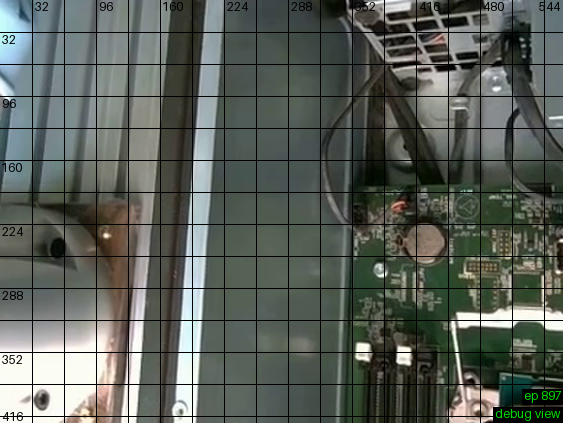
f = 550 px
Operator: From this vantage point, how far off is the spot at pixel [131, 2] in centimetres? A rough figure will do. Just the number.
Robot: 35
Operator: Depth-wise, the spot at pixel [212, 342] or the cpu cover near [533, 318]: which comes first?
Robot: spot at pixel [212, 342]
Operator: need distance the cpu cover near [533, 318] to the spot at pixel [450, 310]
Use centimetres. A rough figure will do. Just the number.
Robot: 4
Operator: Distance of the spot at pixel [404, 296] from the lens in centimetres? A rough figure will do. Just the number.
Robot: 27
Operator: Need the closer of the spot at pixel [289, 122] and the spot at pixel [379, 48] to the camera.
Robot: spot at pixel [289, 122]
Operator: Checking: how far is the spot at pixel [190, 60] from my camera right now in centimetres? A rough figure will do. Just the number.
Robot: 16
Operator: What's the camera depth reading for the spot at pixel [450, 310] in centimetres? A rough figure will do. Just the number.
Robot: 26
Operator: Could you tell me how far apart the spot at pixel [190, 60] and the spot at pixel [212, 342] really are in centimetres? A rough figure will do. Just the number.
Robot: 8
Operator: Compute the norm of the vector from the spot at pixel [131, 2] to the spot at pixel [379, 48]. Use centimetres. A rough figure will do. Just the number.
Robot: 18
